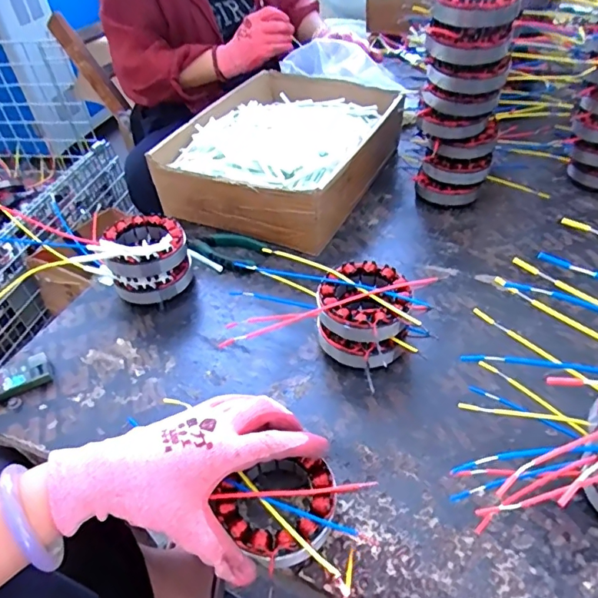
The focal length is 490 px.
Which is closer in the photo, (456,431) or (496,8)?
(456,431)

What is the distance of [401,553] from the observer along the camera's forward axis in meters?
0.342

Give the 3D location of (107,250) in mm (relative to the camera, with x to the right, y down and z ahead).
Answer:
(-191, -48, 486)

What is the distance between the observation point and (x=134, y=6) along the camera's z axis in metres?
0.911

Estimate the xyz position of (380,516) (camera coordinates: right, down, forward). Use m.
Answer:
(0.061, 0.161, 0.362)

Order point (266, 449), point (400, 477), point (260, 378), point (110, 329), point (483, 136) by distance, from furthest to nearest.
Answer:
point (483, 136) → point (110, 329) → point (260, 378) → point (400, 477) → point (266, 449)

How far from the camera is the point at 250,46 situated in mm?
869

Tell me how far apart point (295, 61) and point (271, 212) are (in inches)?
13.56

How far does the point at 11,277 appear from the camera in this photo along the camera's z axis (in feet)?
3.466

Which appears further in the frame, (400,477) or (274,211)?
(274,211)

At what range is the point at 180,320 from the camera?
52.5cm

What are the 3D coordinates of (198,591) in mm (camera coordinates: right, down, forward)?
(-128, 372, 621)

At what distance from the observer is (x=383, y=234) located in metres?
0.620

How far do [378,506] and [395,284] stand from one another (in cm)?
18.7

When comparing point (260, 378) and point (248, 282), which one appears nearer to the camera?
point (260, 378)

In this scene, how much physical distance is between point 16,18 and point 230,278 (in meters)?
1.493

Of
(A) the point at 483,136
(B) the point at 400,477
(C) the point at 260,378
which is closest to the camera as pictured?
(B) the point at 400,477

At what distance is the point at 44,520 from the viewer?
11.54 inches

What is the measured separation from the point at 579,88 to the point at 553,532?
519 millimetres

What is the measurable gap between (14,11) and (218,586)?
1681 mm

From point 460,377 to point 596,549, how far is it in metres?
0.162

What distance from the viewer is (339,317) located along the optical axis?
1.402 ft

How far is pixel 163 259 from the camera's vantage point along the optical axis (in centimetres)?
50.3
